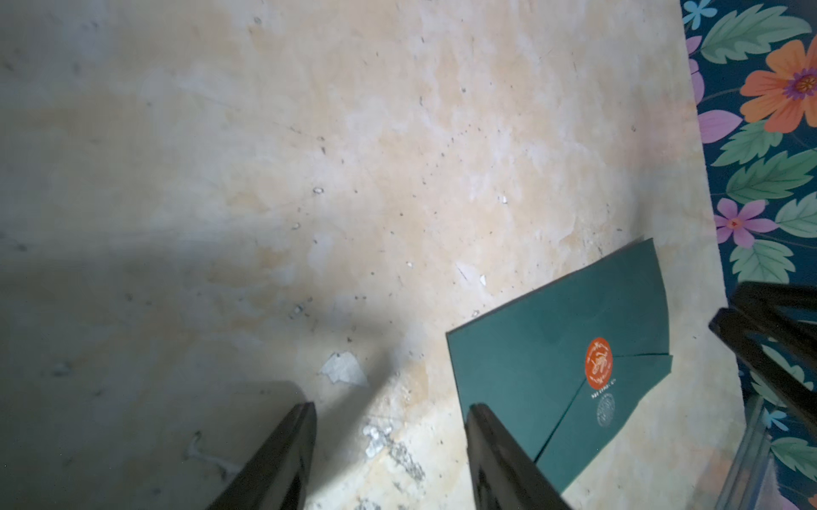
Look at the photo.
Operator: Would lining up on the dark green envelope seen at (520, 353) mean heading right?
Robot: Yes.
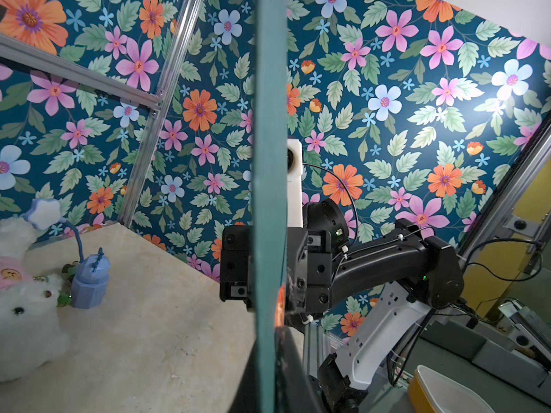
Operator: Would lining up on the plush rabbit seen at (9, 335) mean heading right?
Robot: No.
